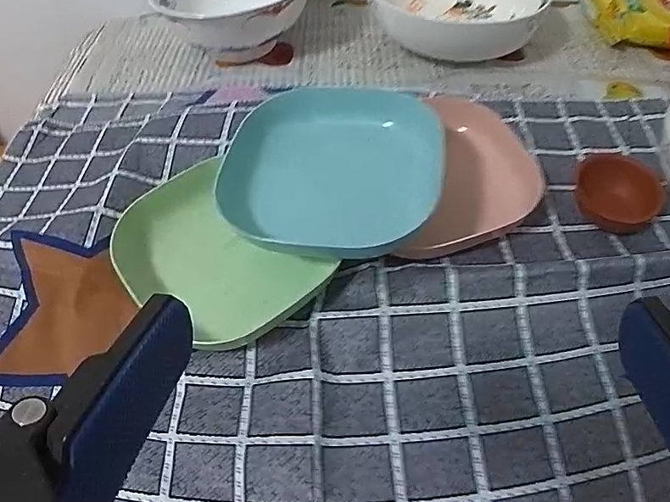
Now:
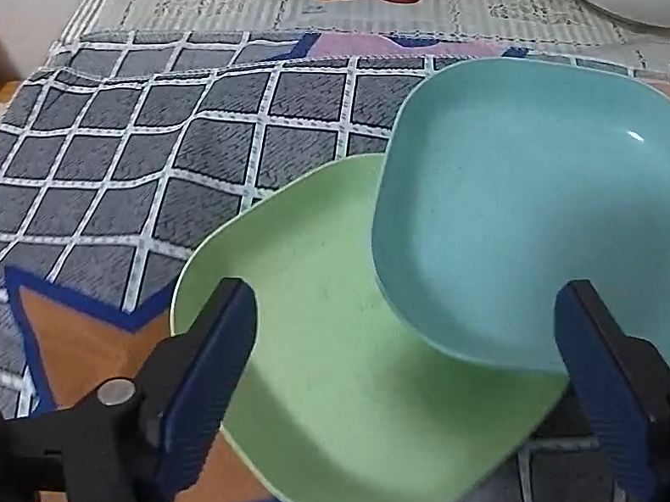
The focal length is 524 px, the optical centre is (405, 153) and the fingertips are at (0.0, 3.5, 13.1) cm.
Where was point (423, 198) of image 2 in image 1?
[256, 173]
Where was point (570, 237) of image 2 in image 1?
[340, 187]
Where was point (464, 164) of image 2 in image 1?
[282, 152]
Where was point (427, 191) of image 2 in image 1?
[260, 169]
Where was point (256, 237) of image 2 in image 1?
[161, 205]
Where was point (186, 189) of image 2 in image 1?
[125, 181]
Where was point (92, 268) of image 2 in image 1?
[67, 225]
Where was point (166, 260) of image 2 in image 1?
[111, 220]
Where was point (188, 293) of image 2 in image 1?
[121, 231]
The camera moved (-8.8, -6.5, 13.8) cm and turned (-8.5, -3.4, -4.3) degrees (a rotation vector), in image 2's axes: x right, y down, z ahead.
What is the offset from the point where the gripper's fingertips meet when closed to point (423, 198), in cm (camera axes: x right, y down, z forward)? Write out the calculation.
Same point in image 1: (256, 173)
Lens distortion: small
Without the rotation = (256, 173) rotated by (8.5, 3.4, 4.3) degrees = (290, 85)
Parallax in x = 290 - 423 = -133 px
Pixels from centre = 290 - 405 = -115 px
Depth = (focal length * move right - pixels from centre * move ahead) / parallax = (524 * (-8.8) - (-115) * 13.8) / (-133) = (-4611.2 - (-1587)) / (-133) = -3024.2 / (-133) = 22.7 cm
Right of the camera = (x - centre x) * depth / focal length = (423 - 405) * 22.7 / 524 = 0.8 cm
Down from the camera = (y - centre y) * depth / focal length = (198 - 153) * 22.7 / 524 = 1.9 cm
Offset = (right, down, depth) - fingertips = (0.8, 1.9, 22.7) - (0.0, 3.5, 13.1) = (0.8, -1.6, 9.6) cm
Between the fingers? no
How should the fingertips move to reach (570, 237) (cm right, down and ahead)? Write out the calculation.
Same point in image 1: (340, 187)
Lens distortion: small
Without the rotation = (340, 187) rotated by (8.5, 3.4, 4.3) degrees = (372, 105)
Parallax in x = 372 - 570 = -198 px
Pixels from centre = 372 - 405 = -33 px
Depth = (focal length * move right - pixels from centre * move ahead) / parallax = (524 * (-8.8) - (-33) * 13.8) / (-198) = (-4611.2 - (-455.4)) / (-198) = -4155.8 / (-198) = 21.0 cm
Right of the camera ~ 6.9 cm
Down from the camera ~ 3.5 cm
Offset = (right, down, depth) - fingertips = (6.9, 3.5, 21.0) - (0.0, 3.5, 13.1) = (6.9, 0.0, 7.9) cm
Between the fingers? no
